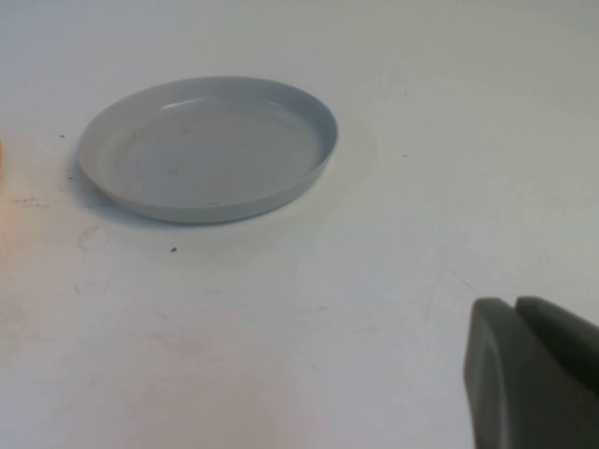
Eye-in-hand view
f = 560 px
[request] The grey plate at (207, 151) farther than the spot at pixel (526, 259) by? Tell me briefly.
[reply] Roughly 8.5 cm.
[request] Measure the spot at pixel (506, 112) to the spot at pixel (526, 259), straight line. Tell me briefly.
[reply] Roughly 18.3 cm.
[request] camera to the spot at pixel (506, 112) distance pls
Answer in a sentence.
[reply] The camera is 47.2 cm from the spot at pixel (506, 112).
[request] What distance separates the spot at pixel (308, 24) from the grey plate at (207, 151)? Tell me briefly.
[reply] Roughly 27.0 cm in a straight line.
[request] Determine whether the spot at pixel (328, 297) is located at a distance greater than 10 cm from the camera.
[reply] yes
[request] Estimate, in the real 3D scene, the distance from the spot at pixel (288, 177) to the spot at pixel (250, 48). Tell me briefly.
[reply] approx 23.2 cm
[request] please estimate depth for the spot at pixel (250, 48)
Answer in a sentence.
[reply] It's about 56.8 cm away.
